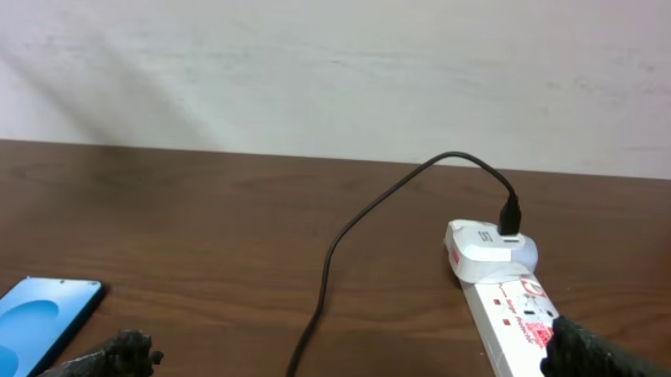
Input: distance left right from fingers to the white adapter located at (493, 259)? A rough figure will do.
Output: Right 131 mm.
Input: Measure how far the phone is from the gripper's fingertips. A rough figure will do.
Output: 297 mm.
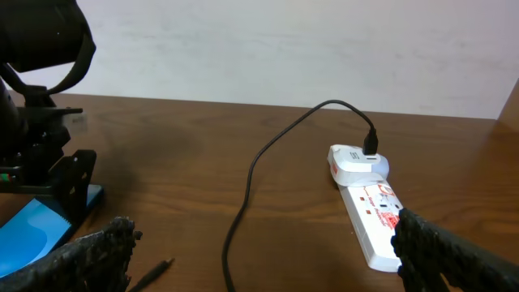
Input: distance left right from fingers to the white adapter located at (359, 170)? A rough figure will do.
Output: Right 131 mm.
